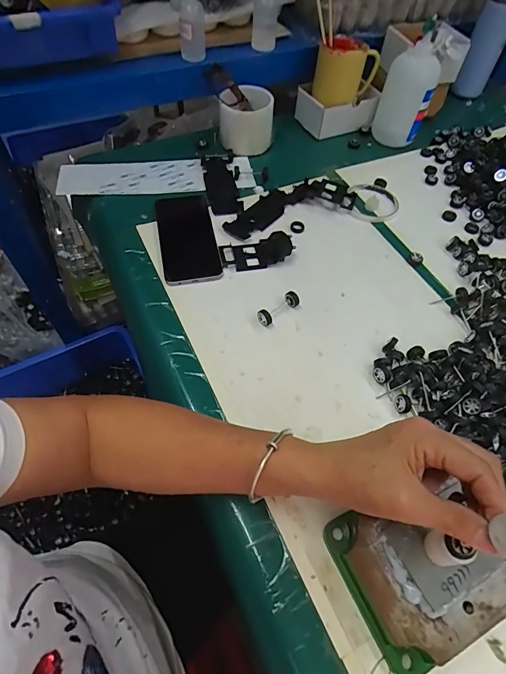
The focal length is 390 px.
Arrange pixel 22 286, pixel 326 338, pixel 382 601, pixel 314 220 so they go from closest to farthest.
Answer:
pixel 382 601 → pixel 326 338 → pixel 314 220 → pixel 22 286

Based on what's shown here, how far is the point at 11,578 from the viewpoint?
8.31 inches

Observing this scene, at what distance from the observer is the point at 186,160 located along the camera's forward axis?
62.7 cm

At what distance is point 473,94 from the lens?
77.9 cm

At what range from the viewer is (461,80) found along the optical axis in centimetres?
75.1

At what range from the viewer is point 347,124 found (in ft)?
2.216

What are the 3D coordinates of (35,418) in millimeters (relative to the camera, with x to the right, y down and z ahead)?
(-162, 61, 288)

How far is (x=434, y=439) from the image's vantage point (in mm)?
254

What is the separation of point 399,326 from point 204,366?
9.40 inches

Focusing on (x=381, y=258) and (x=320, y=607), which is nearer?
(x=320, y=607)

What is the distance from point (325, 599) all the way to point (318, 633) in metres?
0.023

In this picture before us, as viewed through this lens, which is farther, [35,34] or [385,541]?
[35,34]

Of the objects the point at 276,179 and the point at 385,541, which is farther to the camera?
the point at 276,179

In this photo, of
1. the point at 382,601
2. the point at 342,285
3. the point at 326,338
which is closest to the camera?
the point at 382,601

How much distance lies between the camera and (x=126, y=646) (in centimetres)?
32.2

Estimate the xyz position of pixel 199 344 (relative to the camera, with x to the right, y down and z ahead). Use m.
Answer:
(-0.060, 0.009, 0.433)

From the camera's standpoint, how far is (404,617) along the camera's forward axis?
285mm

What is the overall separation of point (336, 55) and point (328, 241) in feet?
1.035

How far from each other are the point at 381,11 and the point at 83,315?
0.871m

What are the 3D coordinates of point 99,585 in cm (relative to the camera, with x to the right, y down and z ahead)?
(-14.9, 24.1, 37.4)

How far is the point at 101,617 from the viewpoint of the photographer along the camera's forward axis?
1.108ft

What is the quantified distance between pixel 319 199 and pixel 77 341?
2.241ft

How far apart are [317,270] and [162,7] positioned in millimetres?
496
